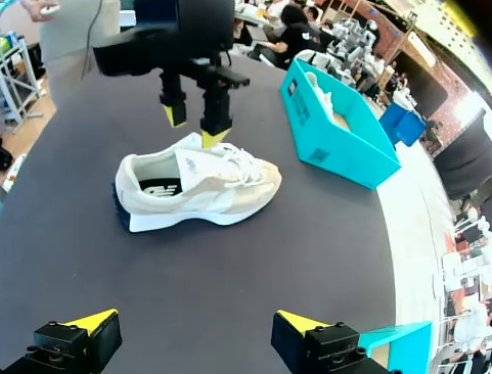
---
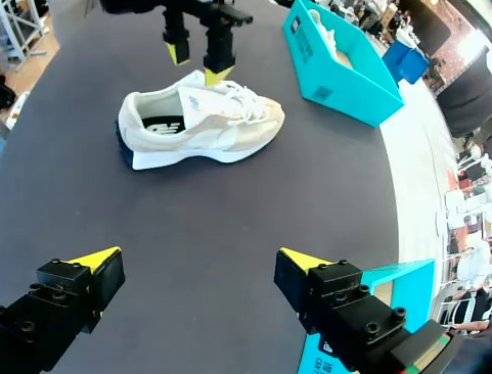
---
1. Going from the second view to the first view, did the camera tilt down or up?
up
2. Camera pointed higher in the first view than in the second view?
yes
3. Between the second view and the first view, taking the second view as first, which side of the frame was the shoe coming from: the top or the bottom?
the top
